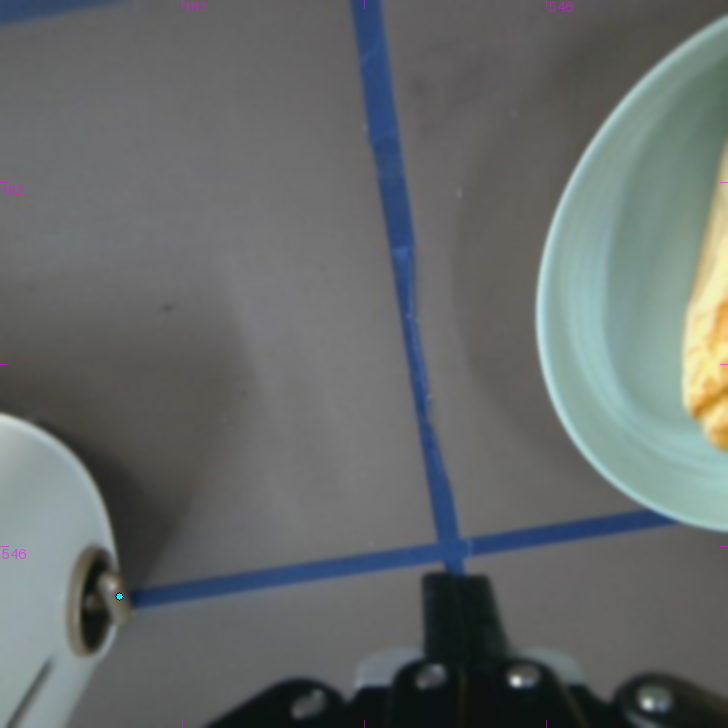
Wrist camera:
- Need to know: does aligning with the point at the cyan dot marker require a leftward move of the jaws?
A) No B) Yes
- B
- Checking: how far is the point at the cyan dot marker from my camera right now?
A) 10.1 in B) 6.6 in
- A
